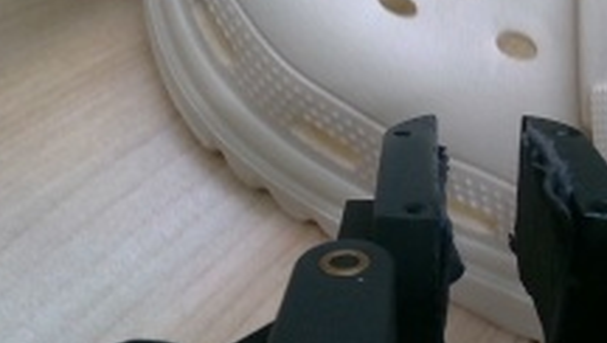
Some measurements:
The camera sees the surface at <111, 305> at a depth of 159 mm.
The camera's distance to the surface at <198, 170> is greater than its distance to the surface at <414, 1> by 32 mm.
The 3D distance between the surface at <352, 257> and the surface at <347, 91> comes to 66 mm.
Between the surface at <198, 170> and the surface at <414, 1>, the distance is 75 mm.
Of the surface at <352, 257> and the surface at <318, 7>, the one farther from the camera is the surface at <318, 7>.
Between the surface at <347, 91> and the surface at <113, 88>, the one that lies farther from the camera is the surface at <113, 88>.
Measured in 3D, the distance from the surface at <111, 305> to the surface at <318, 7> is 88 mm.
